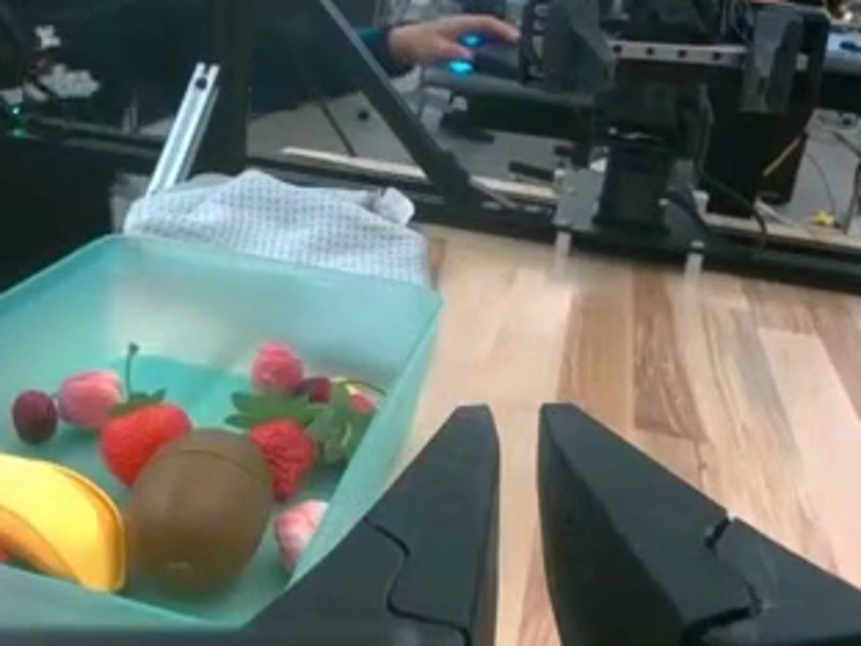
Q: If something struck the banana at (20,498) on its right as seen in the photo, would the banana at (20,498) move toward the middle or the edge of the frame?
A: The edge
Q: For a vector drawn from the banana at (20,498) to the brown round fruit at (197,503) in image coordinates, does its horizontal component point left or right?
A: Right
Q: The red strawberry at (136,432) lands on which side, right or left, if the image is flipped side-to-side?
A: Right
